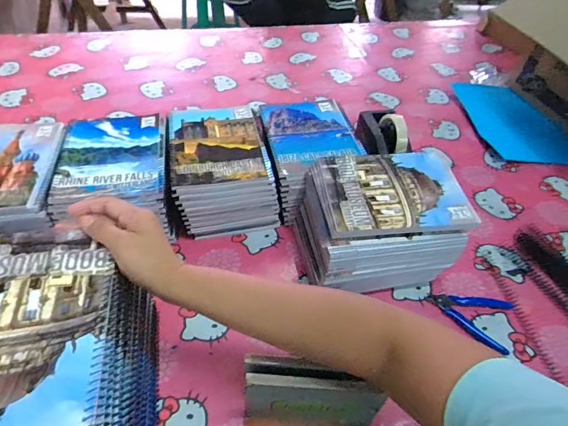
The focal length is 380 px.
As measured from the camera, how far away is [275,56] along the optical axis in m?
1.120

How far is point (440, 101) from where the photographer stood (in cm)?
97.9

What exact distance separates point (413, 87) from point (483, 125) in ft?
0.721

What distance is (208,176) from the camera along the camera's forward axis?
1.908 ft

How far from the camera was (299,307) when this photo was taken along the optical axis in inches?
14.45

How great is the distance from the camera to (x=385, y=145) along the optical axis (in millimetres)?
709

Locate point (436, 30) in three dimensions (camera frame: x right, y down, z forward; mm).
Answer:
(499, -594, 1253)

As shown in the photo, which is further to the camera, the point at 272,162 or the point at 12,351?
the point at 272,162

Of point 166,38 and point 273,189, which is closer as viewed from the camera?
point 273,189

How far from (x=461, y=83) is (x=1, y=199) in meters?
1.097

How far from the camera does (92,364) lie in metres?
0.296

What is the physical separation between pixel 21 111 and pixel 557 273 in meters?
1.114

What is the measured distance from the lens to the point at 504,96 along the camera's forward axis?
1.024 metres

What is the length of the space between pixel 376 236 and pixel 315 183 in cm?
12.5

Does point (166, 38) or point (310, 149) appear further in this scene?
point (166, 38)

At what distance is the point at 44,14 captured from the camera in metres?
1.934

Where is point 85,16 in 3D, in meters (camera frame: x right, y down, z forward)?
(-1.110, -1.101, 2.148)

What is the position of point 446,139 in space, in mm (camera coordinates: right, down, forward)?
(375, -170, 886)

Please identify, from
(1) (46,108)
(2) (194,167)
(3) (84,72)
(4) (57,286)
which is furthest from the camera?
(3) (84,72)

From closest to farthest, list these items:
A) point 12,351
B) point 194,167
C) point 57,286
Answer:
point 12,351
point 57,286
point 194,167

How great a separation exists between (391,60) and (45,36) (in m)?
1.012

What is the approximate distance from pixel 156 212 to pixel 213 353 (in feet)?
0.715

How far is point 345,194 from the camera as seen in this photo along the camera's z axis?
1.767ft
